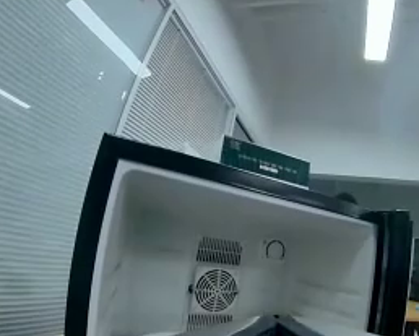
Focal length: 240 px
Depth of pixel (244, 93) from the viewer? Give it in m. It's 2.445 m away.
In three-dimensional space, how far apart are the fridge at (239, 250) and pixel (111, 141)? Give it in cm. Best guess: 32.9 cm.
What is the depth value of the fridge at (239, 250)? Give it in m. It's 0.470 m away.
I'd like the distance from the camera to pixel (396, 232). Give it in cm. Roughly 29.5 cm from the viewpoint.
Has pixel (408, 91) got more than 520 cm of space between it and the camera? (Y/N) N
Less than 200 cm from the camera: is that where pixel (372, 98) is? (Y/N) N
